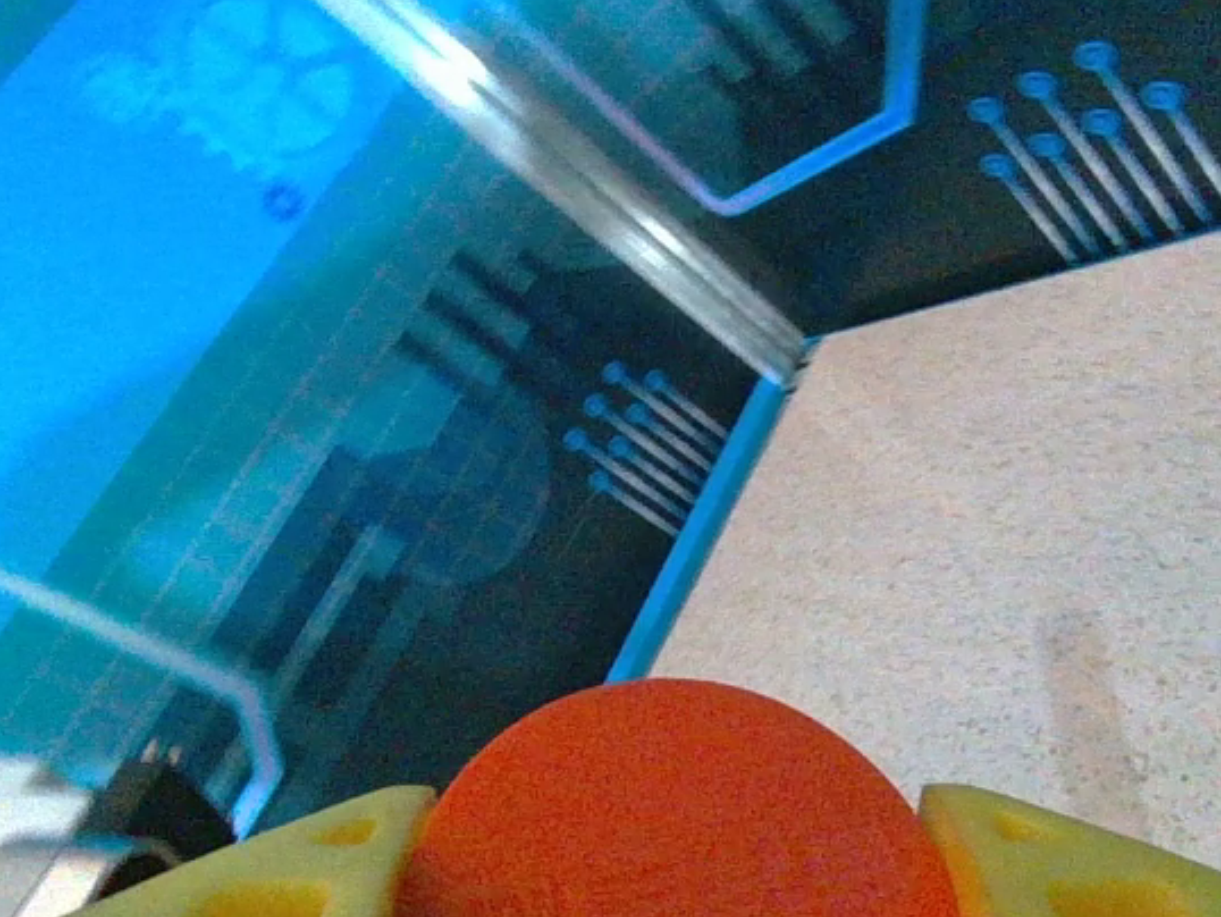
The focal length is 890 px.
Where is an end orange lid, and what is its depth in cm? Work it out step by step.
Location: (670, 861)
Edge pixels: (407, 862), (942, 862)
Size in pixels = 942 − 407 = 535 px
True size ≈ 4.7 cm
Distance = focal length × true size / size in pixels = 890 × 4.7 / 535 = 7.8 cm
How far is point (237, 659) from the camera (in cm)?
64.6
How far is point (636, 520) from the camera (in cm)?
82.0
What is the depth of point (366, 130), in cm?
70.4
